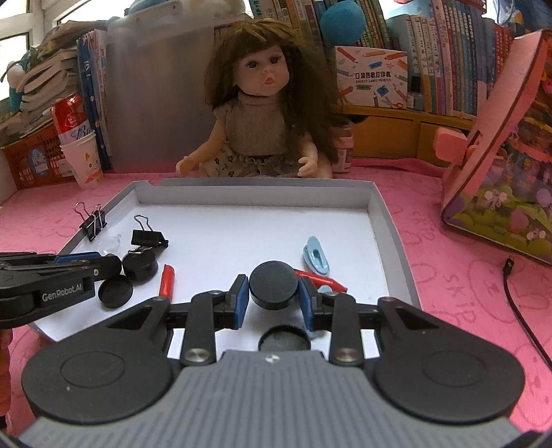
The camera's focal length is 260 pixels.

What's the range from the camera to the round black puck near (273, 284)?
14.7 centimetres

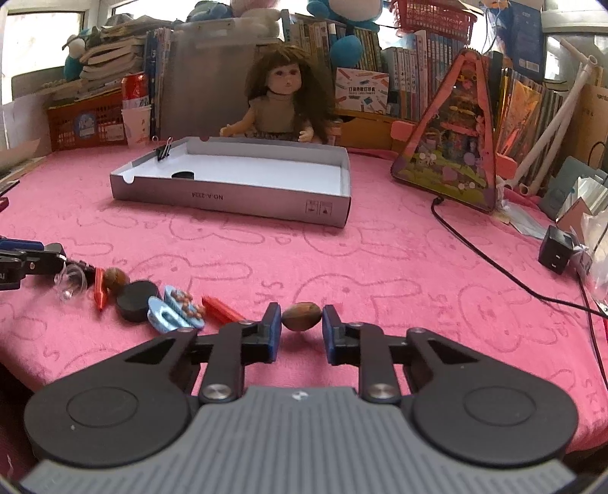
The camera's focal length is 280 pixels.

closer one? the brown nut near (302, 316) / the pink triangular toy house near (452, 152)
The brown nut

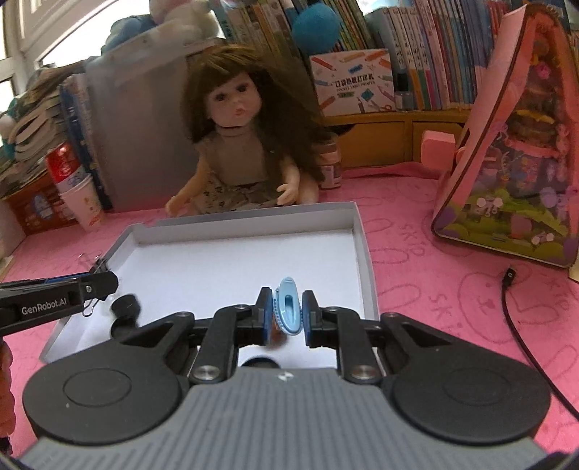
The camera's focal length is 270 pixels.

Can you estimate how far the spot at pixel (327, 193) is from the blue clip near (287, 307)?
25.5 centimetres

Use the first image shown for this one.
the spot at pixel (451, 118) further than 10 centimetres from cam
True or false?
True

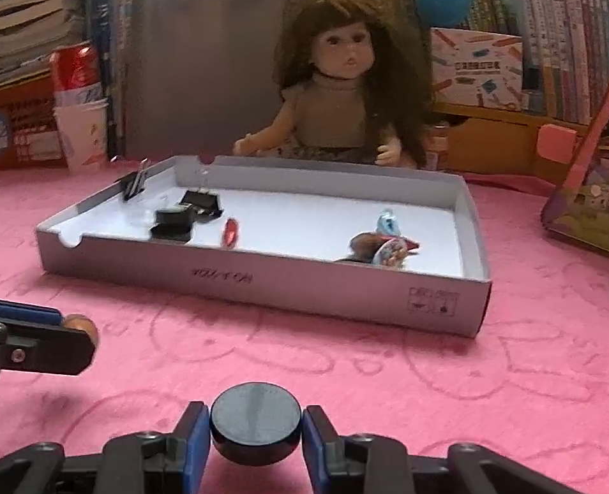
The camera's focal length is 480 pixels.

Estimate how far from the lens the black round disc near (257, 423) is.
12.8 centimetres

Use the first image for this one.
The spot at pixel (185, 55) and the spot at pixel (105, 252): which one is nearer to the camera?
The spot at pixel (105, 252)

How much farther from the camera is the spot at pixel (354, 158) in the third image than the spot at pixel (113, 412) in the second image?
35.2 centimetres

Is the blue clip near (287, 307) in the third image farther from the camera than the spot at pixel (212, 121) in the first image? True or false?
False

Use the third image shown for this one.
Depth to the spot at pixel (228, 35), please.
33.9 centimetres

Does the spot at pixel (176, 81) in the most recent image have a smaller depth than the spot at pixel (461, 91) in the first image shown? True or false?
False

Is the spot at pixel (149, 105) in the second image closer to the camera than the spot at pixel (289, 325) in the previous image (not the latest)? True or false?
False

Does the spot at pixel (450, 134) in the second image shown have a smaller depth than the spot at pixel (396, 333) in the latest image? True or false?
False

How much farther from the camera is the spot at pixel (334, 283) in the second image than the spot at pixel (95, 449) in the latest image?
4.9 centimetres

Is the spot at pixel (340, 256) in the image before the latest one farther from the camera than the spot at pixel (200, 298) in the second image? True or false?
True

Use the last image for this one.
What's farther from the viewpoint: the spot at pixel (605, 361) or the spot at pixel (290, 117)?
The spot at pixel (290, 117)

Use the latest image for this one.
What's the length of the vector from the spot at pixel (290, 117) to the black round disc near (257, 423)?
46.6 centimetres

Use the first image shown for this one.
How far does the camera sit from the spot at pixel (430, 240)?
23.2 centimetres

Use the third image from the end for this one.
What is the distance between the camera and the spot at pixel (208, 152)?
49.7 centimetres

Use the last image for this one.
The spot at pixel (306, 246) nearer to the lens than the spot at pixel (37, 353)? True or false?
False

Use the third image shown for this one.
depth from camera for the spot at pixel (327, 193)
37.3 centimetres

